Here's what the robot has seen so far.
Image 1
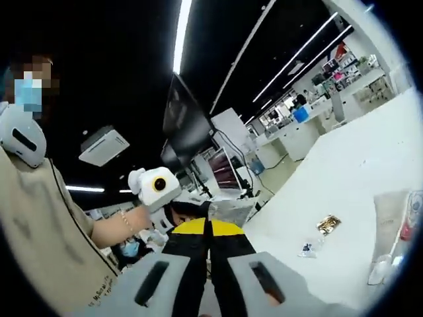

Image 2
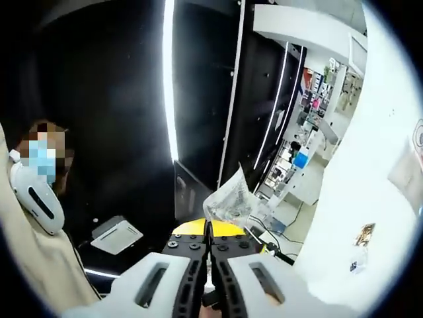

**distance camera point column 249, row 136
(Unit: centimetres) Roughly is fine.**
About 394 cm.

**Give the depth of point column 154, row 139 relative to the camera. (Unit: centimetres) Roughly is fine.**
About 203 cm.

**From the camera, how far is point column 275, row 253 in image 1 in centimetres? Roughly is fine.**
About 30 cm.

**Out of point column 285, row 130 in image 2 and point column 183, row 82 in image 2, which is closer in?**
Point column 183, row 82 in image 2.

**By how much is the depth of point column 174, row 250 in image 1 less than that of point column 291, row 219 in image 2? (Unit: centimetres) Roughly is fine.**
283 cm.

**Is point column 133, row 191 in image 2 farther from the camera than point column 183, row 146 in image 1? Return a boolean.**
True

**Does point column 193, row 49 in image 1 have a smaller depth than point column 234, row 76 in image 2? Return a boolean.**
True

